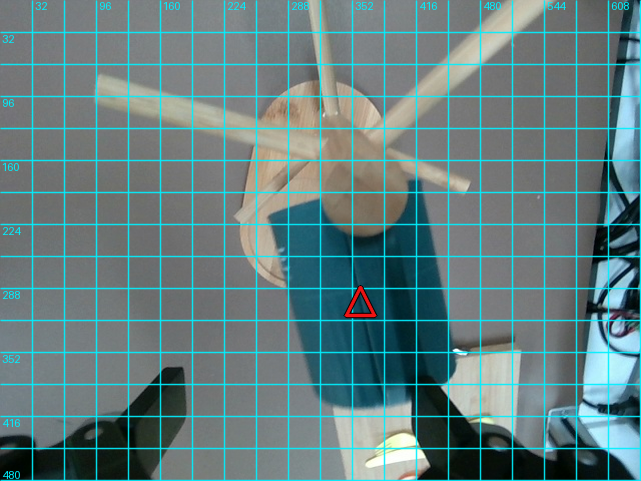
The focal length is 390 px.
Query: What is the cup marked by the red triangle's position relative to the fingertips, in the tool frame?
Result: 2 cm right, 4 cm up, 1 cm back.
